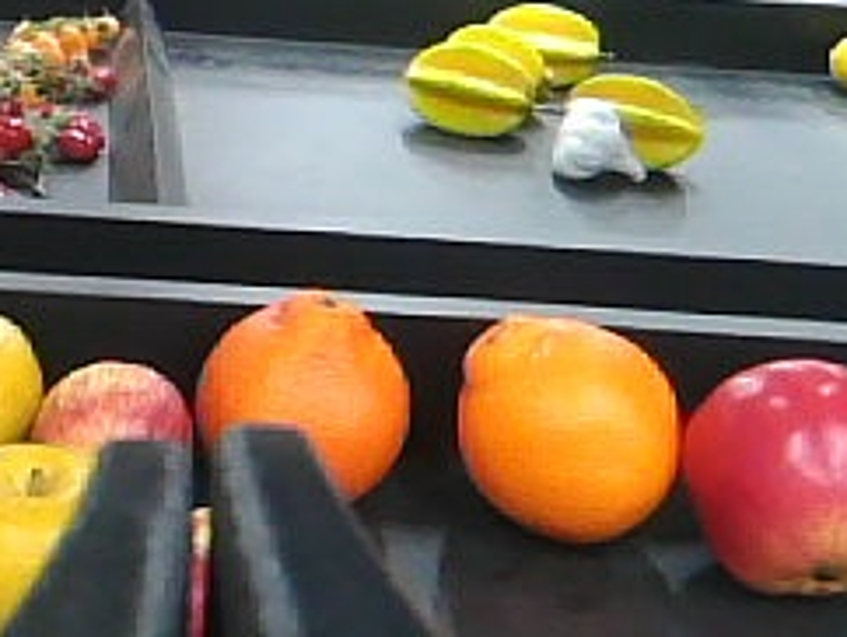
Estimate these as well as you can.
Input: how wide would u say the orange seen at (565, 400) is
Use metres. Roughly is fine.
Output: 0.09 metres
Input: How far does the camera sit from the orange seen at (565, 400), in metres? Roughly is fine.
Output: 0.70 metres
